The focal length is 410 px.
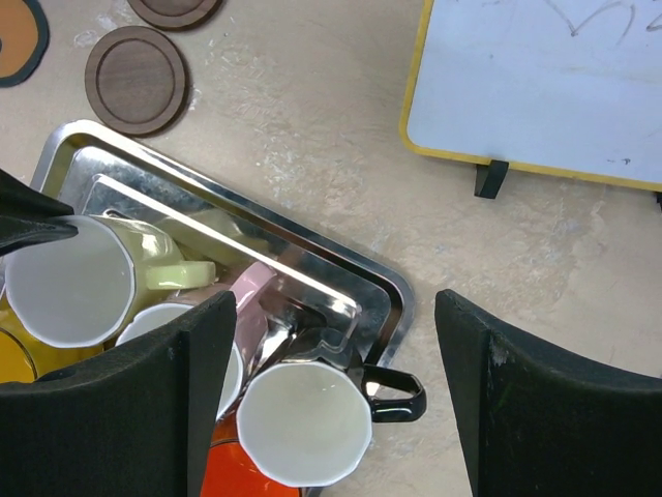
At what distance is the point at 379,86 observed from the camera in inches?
13.16

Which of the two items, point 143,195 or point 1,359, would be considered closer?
point 1,359

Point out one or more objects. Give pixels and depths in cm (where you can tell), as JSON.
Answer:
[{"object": "orange ring", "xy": [16, 37]}, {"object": "black cup", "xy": [305, 419], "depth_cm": 26.1}]

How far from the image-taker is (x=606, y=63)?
0.257m

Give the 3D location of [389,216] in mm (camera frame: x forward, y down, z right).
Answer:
(345, -31, 44)

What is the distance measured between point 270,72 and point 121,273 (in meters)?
0.200

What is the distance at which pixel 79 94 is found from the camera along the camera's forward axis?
1.150 ft

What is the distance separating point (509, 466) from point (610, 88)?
277 millimetres

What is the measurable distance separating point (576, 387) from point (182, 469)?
0.090m

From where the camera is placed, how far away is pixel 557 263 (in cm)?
34.1

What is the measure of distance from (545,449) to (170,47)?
37.9 centimetres

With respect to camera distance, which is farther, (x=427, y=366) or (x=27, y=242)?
(x=427, y=366)

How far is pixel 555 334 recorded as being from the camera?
34.7 cm

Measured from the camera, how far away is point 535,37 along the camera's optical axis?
0.830 feet

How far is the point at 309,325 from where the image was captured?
36.0cm

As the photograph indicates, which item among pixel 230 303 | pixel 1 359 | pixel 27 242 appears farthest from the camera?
pixel 1 359

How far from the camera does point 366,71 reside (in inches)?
13.14

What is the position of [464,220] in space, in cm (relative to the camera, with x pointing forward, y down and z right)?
(34.2, -2.8, 10.7)
